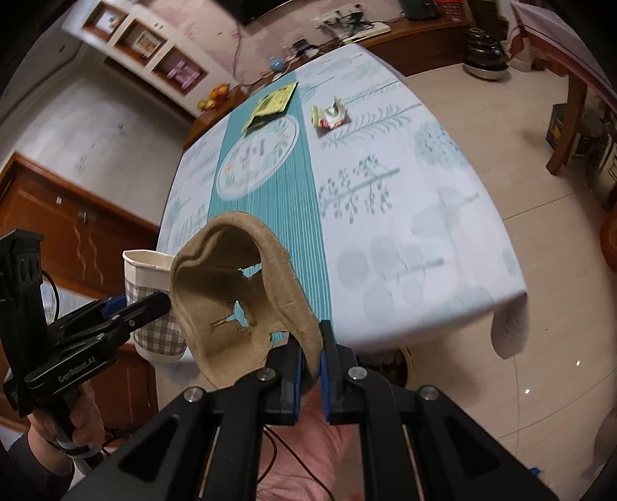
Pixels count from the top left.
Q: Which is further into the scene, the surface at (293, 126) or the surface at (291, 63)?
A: the surface at (291, 63)
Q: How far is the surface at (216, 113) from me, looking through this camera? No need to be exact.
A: approximately 124cm
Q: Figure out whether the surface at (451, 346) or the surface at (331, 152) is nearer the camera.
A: the surface at (331, 152)
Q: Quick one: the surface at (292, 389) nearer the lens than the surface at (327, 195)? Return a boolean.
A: true
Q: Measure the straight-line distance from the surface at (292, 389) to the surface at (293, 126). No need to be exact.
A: approximately 41cm
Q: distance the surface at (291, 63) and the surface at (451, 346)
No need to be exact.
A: approximately 190cm
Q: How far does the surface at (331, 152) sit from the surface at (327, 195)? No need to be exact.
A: approximately 7cm
